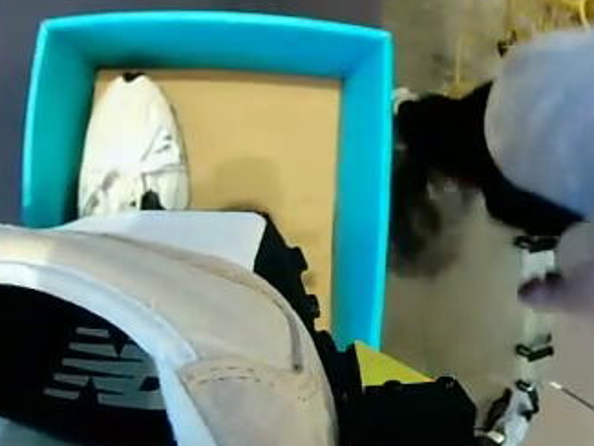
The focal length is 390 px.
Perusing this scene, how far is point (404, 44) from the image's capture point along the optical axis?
1.206 metres

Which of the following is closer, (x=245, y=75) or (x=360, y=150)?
(x=360, y=150)

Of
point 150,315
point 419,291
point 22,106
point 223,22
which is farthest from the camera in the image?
point 419,291

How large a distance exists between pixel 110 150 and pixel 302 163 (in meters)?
0.207

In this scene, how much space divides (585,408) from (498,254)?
79.9 cm

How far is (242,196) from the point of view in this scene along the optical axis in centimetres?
41.9

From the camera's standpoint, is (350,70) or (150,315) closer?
(150,315)

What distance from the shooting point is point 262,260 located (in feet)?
0.385

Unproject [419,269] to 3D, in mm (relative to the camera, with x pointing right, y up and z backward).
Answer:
(438, -171, -1330)

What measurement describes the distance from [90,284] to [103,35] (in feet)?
0.982

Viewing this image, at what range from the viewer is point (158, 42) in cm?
31.0

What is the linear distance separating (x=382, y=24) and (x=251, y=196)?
0.266 metres

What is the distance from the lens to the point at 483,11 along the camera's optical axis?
4.086 ft

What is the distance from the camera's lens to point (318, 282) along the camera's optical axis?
17.54 inches

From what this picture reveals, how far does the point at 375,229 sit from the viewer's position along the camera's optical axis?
1.029 ft

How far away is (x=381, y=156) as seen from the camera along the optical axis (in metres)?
0.303

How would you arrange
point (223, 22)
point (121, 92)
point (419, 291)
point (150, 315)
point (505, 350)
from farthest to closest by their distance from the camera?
point (505, 350)
point (419, 291)
point (121, 92)
point (223, 22)
point (150, 315)

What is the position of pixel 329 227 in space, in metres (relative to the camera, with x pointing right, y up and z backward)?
(0.037, -0.005, -0.439)

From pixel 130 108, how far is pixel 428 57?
1.202 metres

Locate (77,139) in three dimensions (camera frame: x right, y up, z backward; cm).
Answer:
(-23.5, 8.5, -35.6)

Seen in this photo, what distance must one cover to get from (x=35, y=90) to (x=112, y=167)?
100 millimetres

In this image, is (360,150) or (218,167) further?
(218,167)

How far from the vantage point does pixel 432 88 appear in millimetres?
1246
